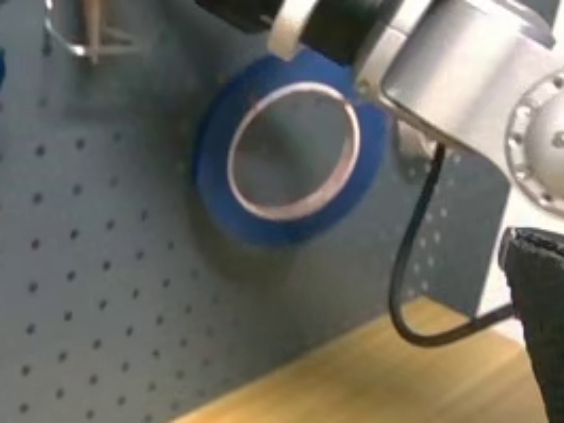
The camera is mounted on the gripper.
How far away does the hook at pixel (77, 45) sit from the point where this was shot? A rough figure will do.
The camera is 14 inches from the hook at pixel (77, 45).
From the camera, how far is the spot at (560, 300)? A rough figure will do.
That's 4 inches.
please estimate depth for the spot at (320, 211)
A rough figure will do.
21 inches.
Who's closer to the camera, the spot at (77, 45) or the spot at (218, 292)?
The spot at (77, 45) is closer.
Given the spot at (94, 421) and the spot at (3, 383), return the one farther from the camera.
It's the spot at (94, 421).
